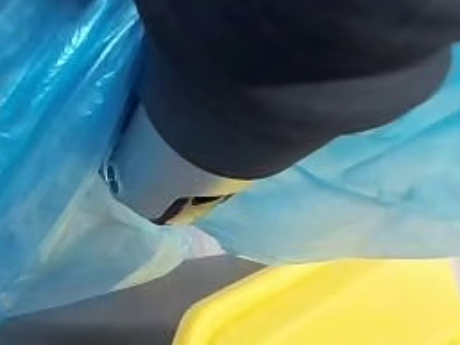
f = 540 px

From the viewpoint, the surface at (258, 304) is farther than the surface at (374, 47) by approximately 0.272 m.
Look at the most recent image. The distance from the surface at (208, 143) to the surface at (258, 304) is 0.264 m.
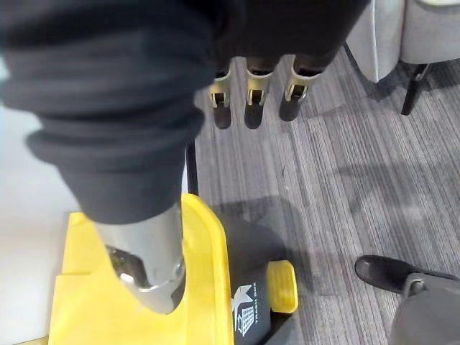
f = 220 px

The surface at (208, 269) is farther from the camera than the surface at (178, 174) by 0.165 m.
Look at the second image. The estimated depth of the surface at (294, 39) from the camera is 0.070 m.
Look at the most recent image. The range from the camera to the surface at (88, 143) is 0.051 m.
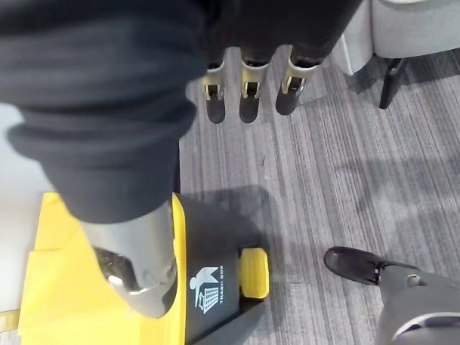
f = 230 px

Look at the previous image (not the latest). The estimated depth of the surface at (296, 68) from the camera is 0.118 m.
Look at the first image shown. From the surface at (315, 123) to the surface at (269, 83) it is 0.012 m.
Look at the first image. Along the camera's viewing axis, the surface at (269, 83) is 0.073 m out.
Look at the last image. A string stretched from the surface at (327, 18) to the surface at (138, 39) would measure 0.062 m.
